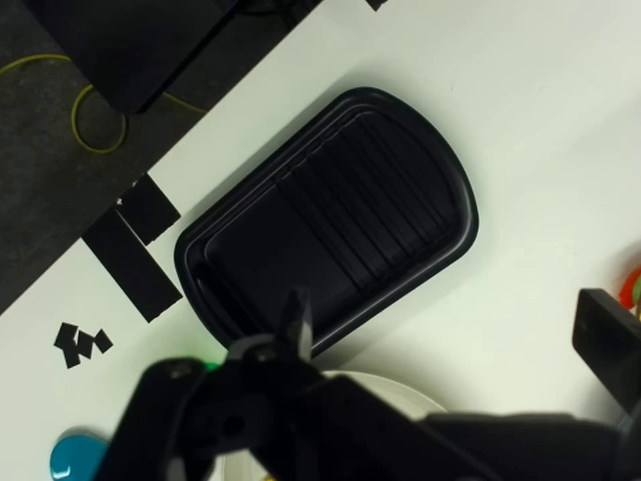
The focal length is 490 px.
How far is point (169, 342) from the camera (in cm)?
47.7
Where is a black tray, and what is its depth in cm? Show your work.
Pixel: (329, 214)
Opposite edges: (209, 331), (444, 139)
Apparent span = √((444 − 209)² + (331 − 139)²) = 303 px
Physical span ≈ 25.4 cm
Distance = focal length × physical span ÷ apparent span = 490 × 25.4 ÷ 303 = 41.1 cm
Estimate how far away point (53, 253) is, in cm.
143.5
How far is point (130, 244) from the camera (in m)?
0.462
